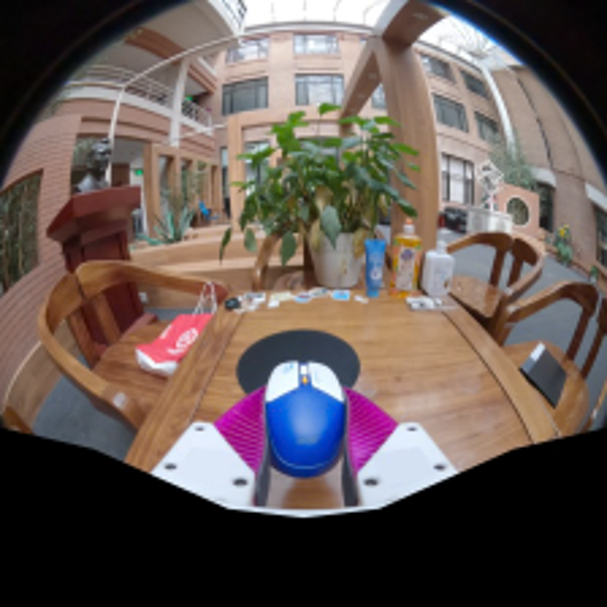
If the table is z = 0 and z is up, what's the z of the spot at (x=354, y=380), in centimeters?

0 centimetres

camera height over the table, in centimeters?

28 centimetres

